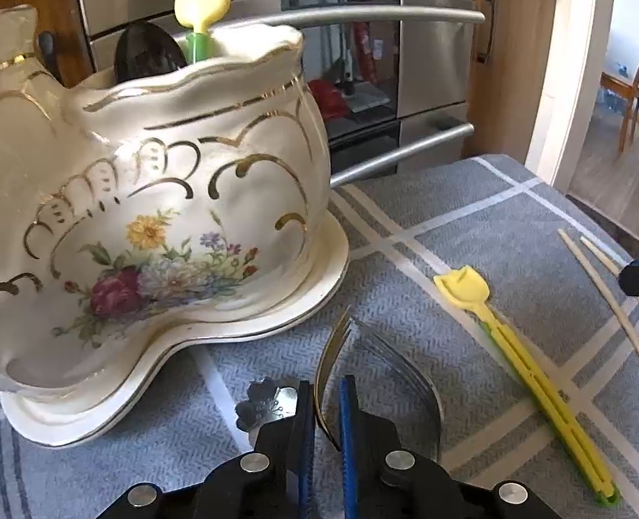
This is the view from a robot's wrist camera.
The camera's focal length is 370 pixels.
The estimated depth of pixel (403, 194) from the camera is 24 cm.
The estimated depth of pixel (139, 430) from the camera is 13 cm.
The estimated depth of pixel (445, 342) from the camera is 15 cm.
